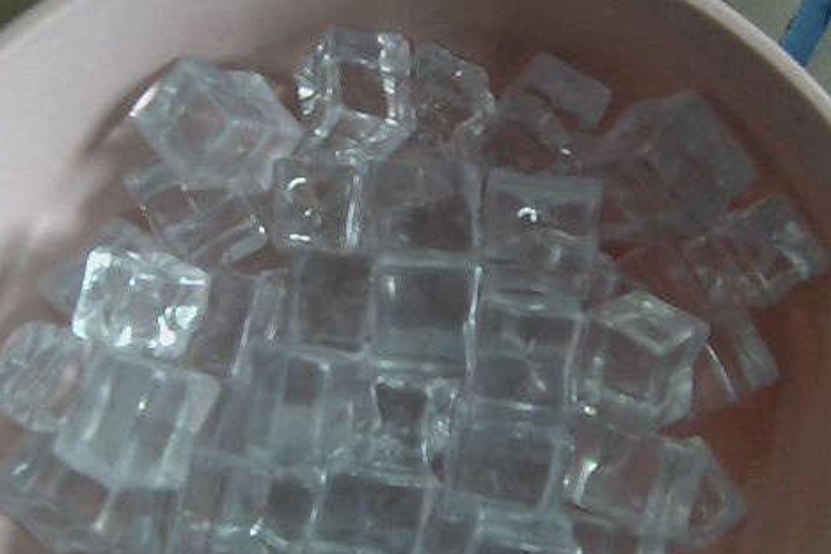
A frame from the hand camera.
> If this photo were flipped left to right, which half would the ice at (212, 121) appear in, left or right?
right
> If I poke the ice on its right side, will it slide toward the centre of the photo?
no
